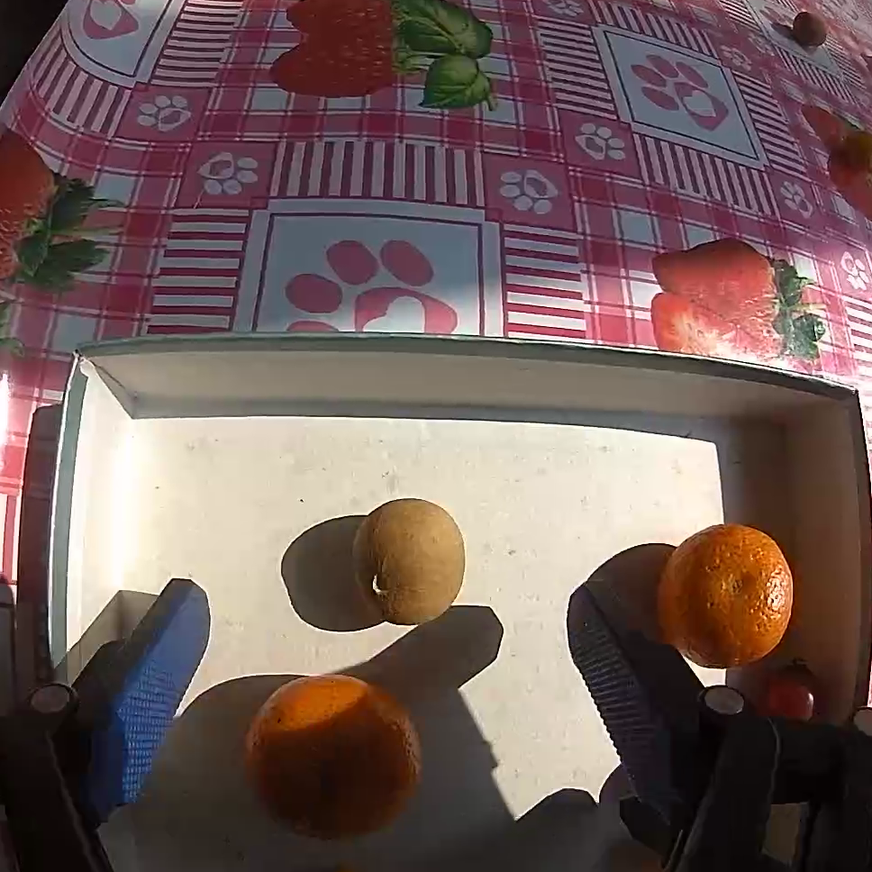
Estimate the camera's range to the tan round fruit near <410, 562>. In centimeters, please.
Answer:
Approximately 11.6 centimeters.
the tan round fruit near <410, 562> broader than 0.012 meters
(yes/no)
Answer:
Yes.
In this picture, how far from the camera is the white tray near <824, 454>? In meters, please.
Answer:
Approximately 0.134 meters.
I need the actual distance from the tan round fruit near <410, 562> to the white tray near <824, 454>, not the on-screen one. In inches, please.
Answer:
Approximately 5.3 inches.
